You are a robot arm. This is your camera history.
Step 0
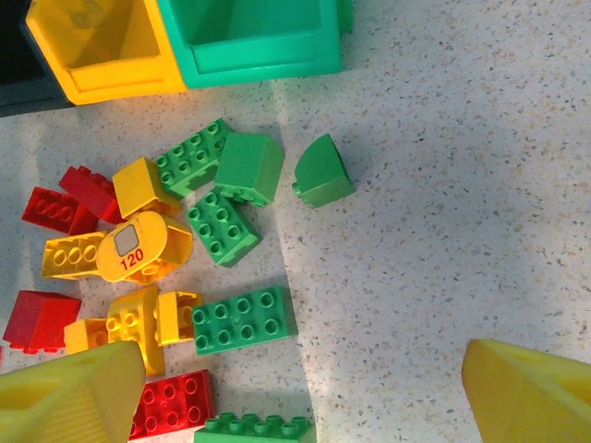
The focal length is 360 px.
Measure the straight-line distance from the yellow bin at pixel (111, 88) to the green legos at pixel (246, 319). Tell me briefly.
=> Approximately 0.222 m.
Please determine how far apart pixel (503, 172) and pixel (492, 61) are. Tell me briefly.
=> Around 0.077 m.
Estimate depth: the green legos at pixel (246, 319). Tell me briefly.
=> Roughly 0.224 m from the viewpoint.
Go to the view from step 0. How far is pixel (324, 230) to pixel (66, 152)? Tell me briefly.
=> Around 0.276 m.
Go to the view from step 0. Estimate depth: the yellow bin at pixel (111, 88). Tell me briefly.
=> The yellow bin at pixel (111, 88) sits about 0.295 m away.
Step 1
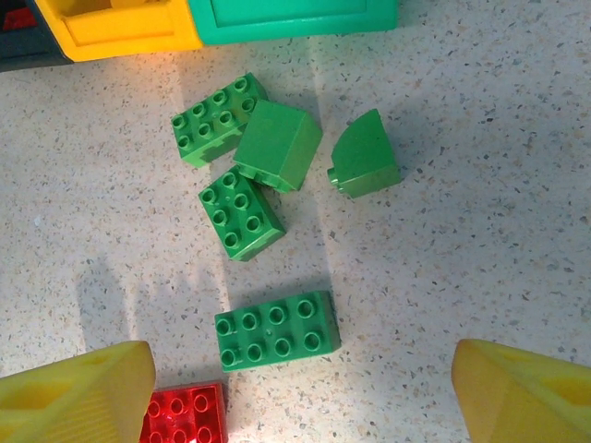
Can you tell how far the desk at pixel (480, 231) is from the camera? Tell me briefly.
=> That's 0.180 m.
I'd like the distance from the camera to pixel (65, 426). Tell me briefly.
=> That's 0.060 m.
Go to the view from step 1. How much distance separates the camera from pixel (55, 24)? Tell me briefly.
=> Roughly 0.253 m.
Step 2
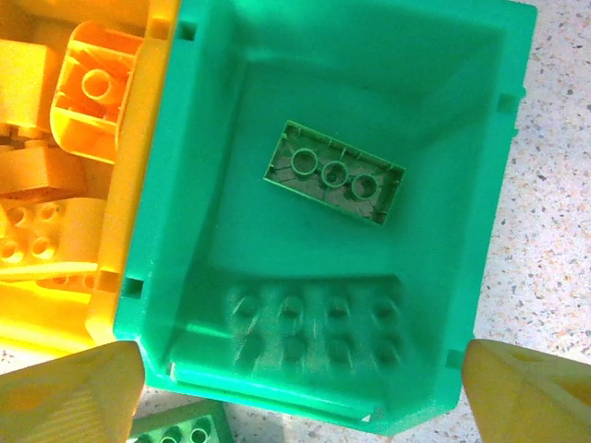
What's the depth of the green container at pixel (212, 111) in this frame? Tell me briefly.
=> Looks like 0.148 m.
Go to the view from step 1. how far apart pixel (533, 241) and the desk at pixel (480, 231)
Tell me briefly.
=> ~0.023 m
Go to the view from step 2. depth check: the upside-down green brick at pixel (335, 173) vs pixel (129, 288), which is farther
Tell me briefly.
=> The farther one is the upside-down green brick at pixel (335, 173).
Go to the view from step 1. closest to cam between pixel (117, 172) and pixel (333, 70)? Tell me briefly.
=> Pixel (333, 70) is nearer the lens.
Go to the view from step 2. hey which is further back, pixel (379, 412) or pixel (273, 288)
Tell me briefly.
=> Pixel (273, 288), I'd say.
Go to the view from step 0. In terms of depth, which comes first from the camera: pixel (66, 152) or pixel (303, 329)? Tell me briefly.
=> Pixel (303, 329) is closer to the camera.
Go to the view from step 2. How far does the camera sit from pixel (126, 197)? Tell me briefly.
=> About 0.123 m.
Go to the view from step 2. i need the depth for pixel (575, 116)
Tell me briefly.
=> I'd estimate 0.199 m.
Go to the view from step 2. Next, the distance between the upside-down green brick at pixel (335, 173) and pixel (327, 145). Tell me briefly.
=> Roughly 0.014 m in a straight line.
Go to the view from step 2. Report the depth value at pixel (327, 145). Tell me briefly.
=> Somewhere near 0.181 m.
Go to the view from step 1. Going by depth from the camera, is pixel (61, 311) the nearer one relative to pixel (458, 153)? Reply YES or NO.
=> NO
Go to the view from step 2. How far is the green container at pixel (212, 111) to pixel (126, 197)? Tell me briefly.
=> The distance is about 0.051 m.
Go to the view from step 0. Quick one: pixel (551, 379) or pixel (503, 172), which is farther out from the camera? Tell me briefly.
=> Pixel (503, 172) lies farther out.
